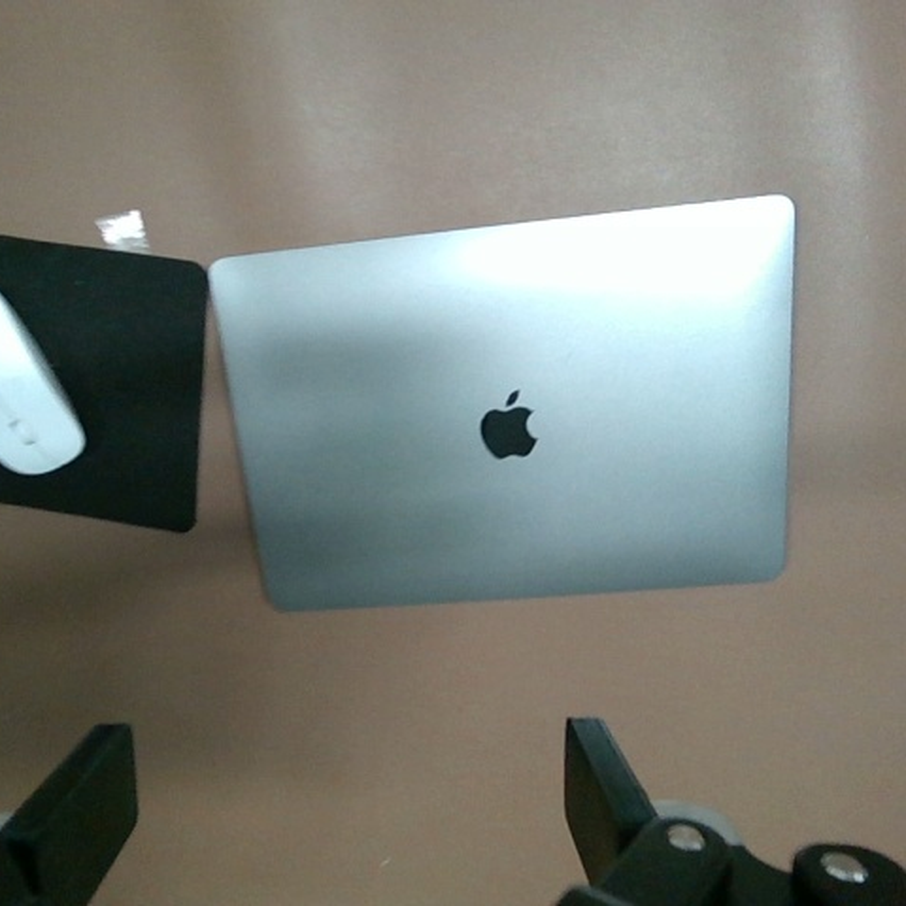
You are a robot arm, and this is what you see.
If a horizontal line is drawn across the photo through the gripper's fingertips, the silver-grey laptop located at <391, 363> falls above it.
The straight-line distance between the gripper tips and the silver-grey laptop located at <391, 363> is 26 centimeters.
